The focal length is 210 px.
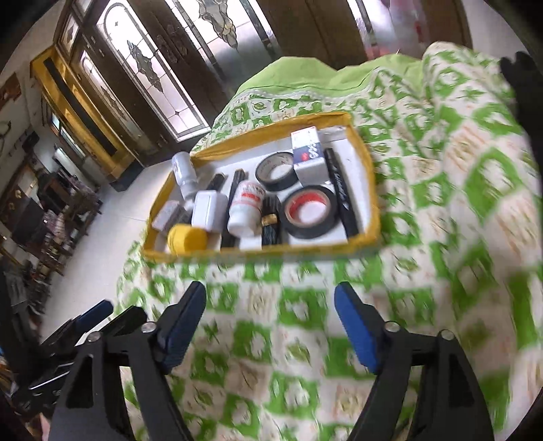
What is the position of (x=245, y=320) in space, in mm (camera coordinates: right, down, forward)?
(-24, 88, 186)

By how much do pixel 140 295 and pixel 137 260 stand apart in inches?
2.86

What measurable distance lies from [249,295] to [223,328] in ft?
0.14

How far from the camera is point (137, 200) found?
5.920 ft

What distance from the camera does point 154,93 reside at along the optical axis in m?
1.29

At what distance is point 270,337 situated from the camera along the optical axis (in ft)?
0.54

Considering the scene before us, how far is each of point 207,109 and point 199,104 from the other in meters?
0.08

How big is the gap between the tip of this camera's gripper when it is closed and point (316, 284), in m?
0.06

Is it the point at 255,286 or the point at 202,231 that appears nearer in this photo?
the point at 255,286

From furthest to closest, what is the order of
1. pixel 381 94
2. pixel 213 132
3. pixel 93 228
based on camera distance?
pixel 93 228 → pixel 213 132 → pixel 381 94

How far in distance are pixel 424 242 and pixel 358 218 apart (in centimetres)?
7.1

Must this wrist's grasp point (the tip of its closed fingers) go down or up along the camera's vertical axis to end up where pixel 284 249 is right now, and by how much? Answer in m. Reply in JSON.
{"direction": "up", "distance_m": 0.020}

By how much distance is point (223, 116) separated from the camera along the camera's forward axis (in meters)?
0.39

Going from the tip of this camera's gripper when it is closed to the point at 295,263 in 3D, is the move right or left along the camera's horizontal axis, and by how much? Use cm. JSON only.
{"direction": "right", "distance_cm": 2.2}

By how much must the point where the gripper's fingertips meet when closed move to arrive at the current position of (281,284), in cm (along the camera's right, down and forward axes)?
(0.8, 1.6, 6.2)

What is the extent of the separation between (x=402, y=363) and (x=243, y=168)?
31.4 cm

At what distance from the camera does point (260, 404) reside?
0.13 metres

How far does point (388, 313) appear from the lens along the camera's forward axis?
0.14 metres

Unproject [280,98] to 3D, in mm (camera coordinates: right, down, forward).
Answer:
(18, -244, 337)

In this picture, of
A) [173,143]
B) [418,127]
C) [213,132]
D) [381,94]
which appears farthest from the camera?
[173,143]

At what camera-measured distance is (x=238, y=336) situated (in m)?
0.18

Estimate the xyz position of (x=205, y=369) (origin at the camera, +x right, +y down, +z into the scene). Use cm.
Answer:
(-6.6, 14.2, 16.7)

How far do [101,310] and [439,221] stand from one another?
0.36m

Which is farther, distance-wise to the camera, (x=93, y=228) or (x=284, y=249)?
(x=93, y=228)

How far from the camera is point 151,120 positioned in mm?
1605

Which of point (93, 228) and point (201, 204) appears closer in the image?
point (201, 204)

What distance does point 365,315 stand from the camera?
0.08 metres
